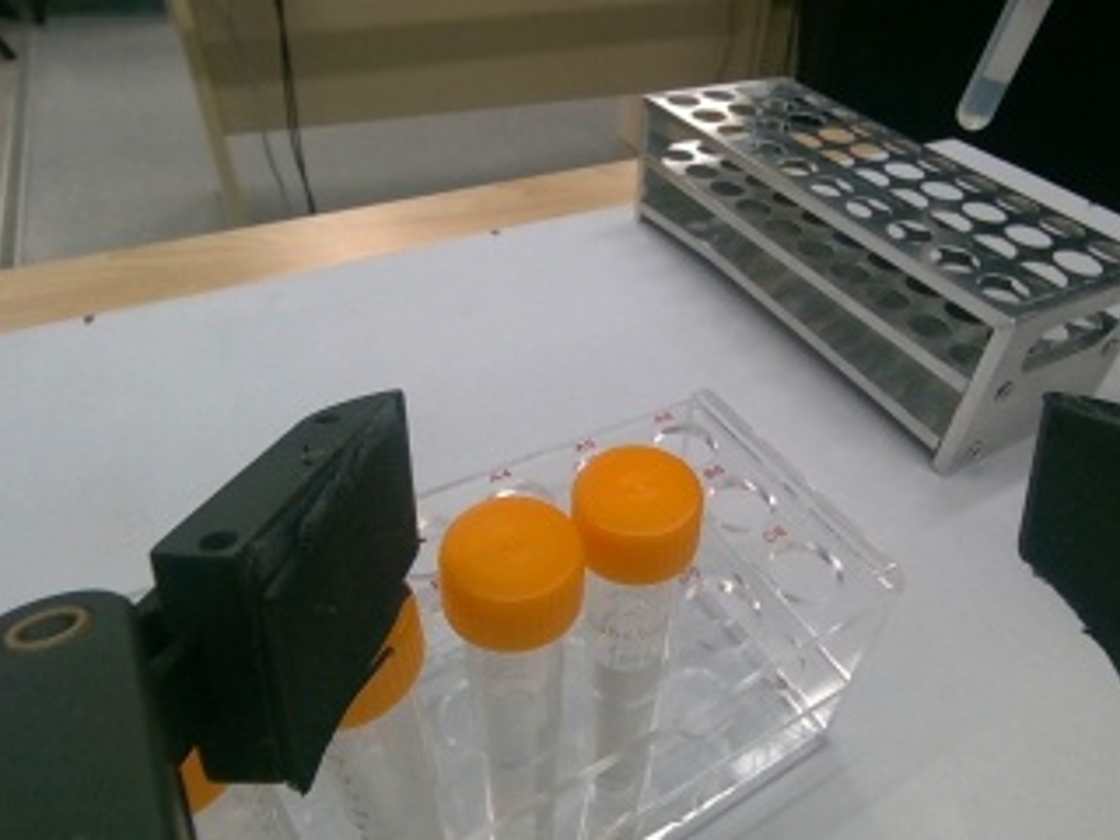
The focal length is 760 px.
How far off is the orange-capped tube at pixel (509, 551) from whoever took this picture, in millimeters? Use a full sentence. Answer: The orange-capped tube at pixel (509, 551) appears at a camera distance of 106 millimeters.
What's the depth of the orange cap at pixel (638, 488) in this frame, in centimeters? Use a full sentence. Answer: The camera is separated from the orange cap at pixel (638, 488) by 11.7 centimeters.
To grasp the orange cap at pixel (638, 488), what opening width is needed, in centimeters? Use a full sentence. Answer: The width of the orange cap at pixel (638, 488) is 1.9 centimeters.
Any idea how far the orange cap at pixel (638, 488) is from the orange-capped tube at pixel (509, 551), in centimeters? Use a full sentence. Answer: The vector from the orange cap at pixel (638, 488) to the orange-capped tube at pixel (509, 551) has a length of 2.3 centimeters.
